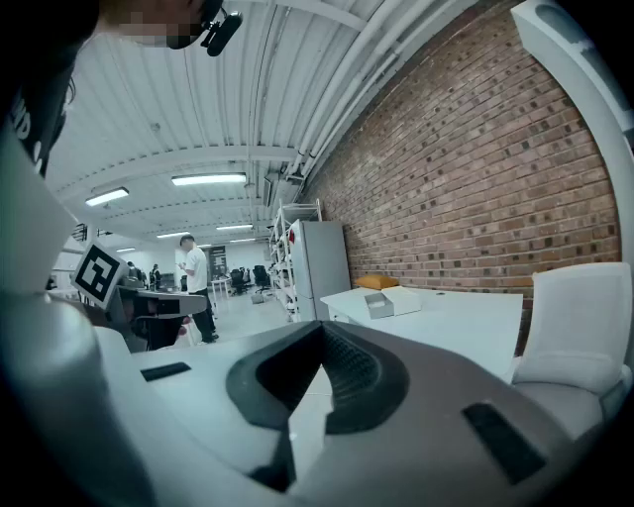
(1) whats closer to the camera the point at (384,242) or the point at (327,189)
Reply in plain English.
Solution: The point at (384,242), by the look of it.
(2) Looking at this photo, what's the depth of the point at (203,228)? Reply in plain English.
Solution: 4.17 m or so.
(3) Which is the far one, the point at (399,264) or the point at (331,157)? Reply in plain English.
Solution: The point at (331,157) is further.
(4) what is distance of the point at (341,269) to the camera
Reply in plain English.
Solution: I'd estimate 1.69 m.
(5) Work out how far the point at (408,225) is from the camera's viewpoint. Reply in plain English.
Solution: Close to 1.02 m.
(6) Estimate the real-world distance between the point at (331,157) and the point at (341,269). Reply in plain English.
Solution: Estimated: 1.53 m.
